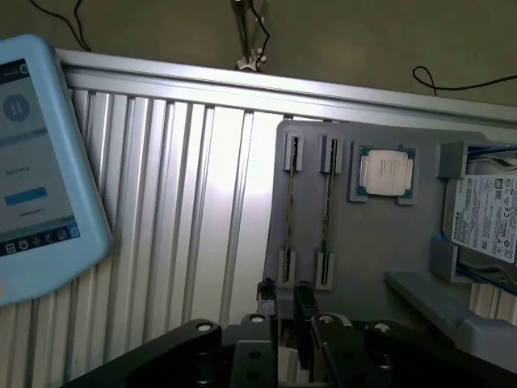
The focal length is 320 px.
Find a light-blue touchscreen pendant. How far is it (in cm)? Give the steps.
Location: (36, 162)
Endpoints: (55, 52), (55, 289)
Span in the image = 289 − 52 = 237 px
Real span ≈ 21.8 cm
Depth = focal length × real span / span in the image = 320 × 21.8 / 237 = 29.4 cm
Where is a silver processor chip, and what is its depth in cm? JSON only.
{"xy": [385, 173], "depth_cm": 29.6}
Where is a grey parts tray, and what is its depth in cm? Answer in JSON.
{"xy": [363, 259], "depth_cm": 31.4}
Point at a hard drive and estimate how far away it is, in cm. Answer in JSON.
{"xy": [489, 213], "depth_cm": 24.3}
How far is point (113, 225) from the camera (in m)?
0.322
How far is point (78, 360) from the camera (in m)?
0.332
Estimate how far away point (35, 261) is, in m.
0.291
